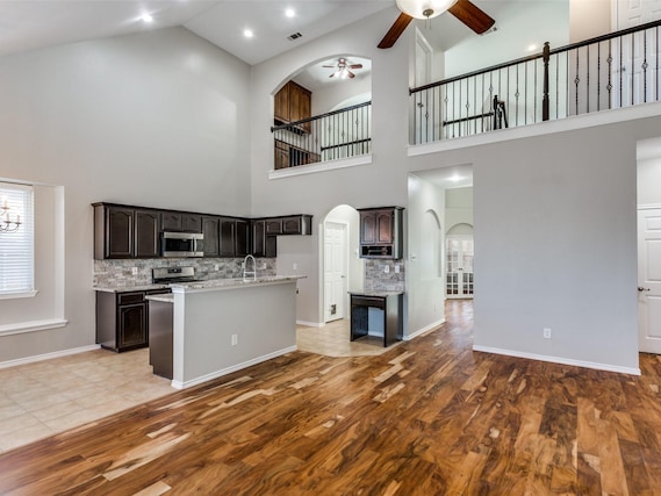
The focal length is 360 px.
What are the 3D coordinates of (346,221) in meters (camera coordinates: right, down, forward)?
(0.35, -0.59, 7.98)

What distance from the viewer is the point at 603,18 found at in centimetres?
541

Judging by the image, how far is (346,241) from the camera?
8023 millimetres

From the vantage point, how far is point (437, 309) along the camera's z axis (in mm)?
7241

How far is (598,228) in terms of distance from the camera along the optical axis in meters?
4.53

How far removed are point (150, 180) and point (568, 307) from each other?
6.57 m

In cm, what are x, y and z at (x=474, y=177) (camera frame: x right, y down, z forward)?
(210, -104, 537)

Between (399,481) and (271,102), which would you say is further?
(271,102)

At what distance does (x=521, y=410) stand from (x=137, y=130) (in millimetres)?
6573

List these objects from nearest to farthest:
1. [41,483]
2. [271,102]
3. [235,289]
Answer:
1. [41,483]
2. [235,289]
3. [271,102]

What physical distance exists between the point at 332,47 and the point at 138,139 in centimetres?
396

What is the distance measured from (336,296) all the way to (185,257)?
313cm

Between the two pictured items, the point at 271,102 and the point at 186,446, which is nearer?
the point at 186,446

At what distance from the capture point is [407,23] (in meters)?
4.48

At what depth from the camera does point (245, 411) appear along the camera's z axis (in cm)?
326

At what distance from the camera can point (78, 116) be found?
5.22 meters

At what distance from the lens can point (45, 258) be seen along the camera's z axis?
4.99m

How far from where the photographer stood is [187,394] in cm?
361

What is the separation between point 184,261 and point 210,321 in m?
2.93

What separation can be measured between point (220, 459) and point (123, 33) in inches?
246

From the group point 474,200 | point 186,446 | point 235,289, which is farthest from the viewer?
point 474,200

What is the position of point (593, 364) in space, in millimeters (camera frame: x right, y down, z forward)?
(3234, 1434, 4568)

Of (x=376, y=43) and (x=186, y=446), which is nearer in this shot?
(x=186, y=446)
